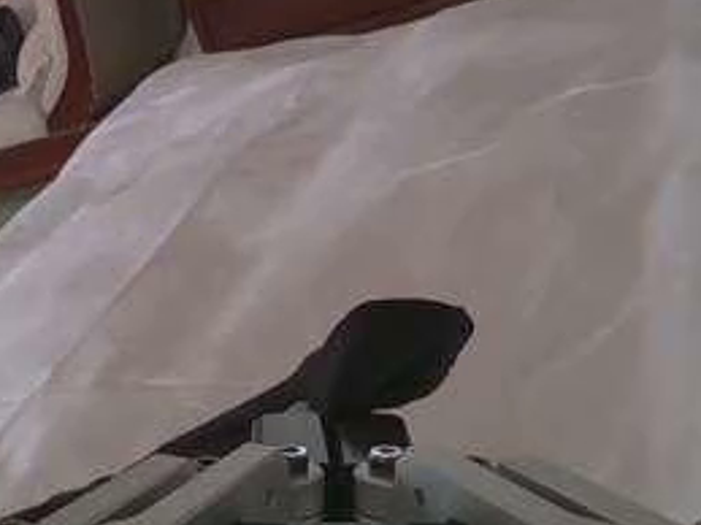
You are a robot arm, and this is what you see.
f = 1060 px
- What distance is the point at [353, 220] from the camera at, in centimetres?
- 79.6 cm
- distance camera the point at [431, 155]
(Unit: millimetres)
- 851 mm
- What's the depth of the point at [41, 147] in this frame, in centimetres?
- 160.0 cm
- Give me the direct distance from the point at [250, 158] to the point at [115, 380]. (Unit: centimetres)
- 35.9 cm
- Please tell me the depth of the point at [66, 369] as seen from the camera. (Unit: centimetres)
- 71.0 cm
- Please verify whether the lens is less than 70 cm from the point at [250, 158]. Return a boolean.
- False
